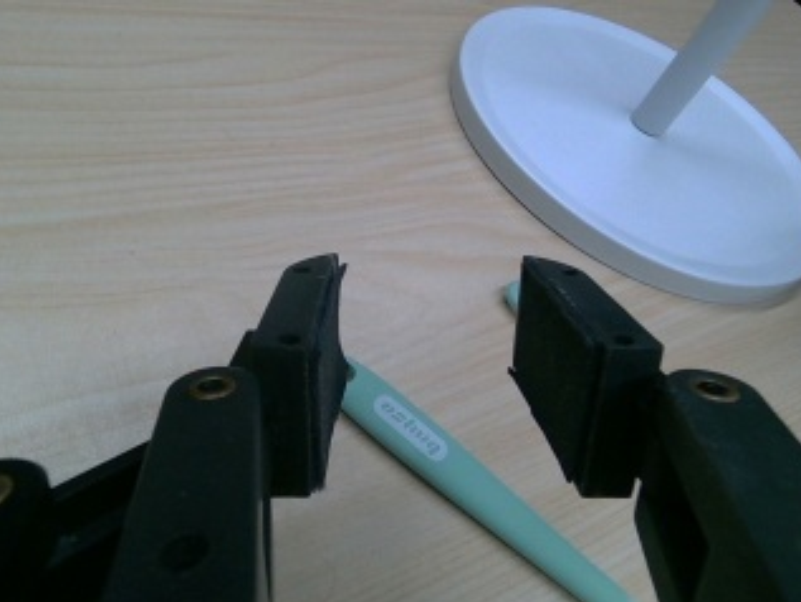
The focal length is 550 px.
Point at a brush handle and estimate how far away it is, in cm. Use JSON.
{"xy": [380, 411], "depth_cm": 15.4}
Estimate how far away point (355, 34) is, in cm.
27.3
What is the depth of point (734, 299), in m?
0.23
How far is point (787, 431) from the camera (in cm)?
6.5
